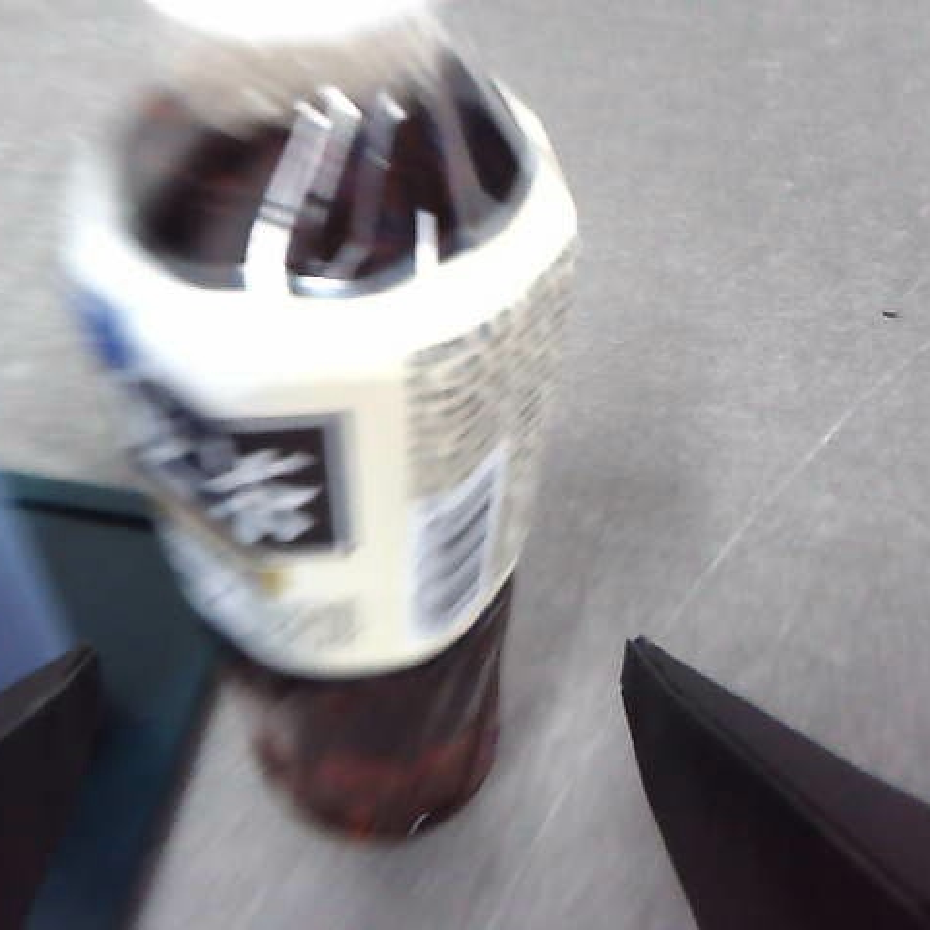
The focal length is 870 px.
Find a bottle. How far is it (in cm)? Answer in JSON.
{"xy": [320, 243], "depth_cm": 8.4}
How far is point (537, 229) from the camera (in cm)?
9.3
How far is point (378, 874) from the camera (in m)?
0.21
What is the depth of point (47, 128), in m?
0.43
